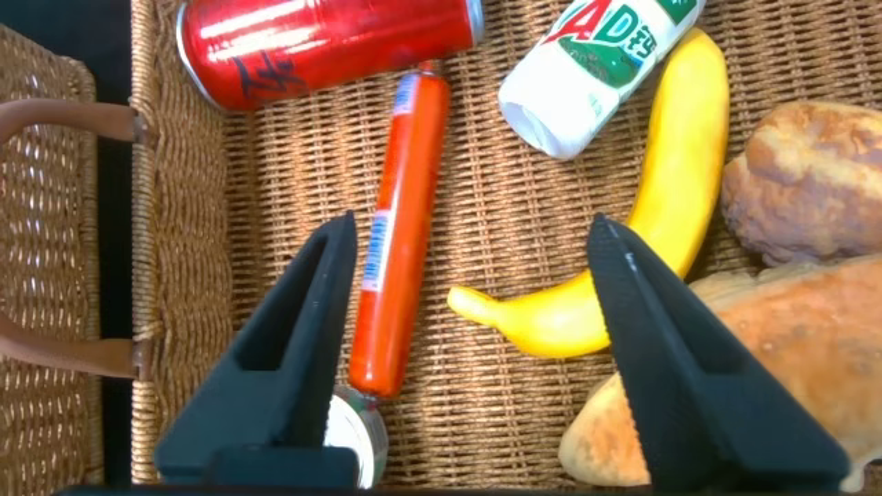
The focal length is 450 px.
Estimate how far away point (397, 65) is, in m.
0.235
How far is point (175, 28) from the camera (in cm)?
22.6
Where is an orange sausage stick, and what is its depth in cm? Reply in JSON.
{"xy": [397, 236], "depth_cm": 22.3}
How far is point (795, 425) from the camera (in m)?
0.072
